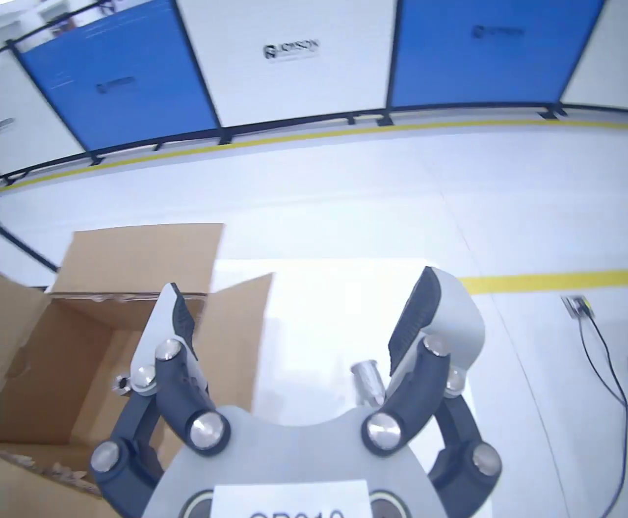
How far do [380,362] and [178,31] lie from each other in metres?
2.484

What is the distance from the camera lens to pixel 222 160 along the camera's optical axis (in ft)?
6.706

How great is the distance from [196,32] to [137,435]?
245.7 centimetres

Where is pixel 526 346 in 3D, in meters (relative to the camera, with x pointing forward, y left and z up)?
(0.897, -0.884, -0.348)

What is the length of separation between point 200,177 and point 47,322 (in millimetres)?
1806

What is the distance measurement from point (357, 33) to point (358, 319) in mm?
2143

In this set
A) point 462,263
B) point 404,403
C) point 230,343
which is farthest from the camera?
point 462,263

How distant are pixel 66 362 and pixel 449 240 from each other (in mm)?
1519

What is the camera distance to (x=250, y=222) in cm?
154.5

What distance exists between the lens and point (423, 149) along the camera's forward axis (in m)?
1.783

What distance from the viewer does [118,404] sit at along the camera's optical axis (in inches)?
15.59

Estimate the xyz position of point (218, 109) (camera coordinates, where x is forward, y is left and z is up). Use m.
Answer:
(2.096, 0.812, 1.370)

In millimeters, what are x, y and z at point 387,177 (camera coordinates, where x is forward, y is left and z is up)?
(1646, -565, 568)

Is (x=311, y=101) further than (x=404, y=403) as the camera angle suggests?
Yes

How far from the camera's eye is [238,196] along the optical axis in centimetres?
172.0

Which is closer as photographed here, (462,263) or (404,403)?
(404,403)

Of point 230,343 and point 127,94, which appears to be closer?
point 230,343

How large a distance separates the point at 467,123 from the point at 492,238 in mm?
1306

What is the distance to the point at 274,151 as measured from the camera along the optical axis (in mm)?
2028

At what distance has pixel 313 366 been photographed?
1.323 feet

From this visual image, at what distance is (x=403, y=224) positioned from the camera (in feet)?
4.518

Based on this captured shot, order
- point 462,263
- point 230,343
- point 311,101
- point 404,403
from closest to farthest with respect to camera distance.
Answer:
point 404,403
point 230,343
point 462,263
point 311,101

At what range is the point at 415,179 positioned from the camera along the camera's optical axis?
1.600 meters
